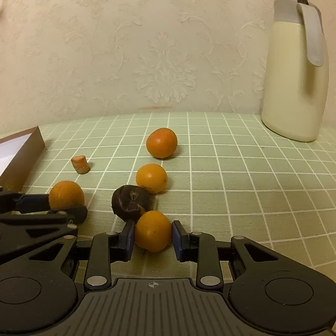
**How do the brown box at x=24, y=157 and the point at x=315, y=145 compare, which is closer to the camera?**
the brown box at x=24, y=157

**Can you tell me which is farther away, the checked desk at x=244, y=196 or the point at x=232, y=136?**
the point at x=232, y=136

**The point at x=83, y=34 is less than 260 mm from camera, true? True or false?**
false

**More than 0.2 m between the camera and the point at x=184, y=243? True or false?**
false

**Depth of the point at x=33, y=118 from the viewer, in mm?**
454 mm

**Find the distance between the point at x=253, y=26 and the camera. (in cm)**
30.1 cm

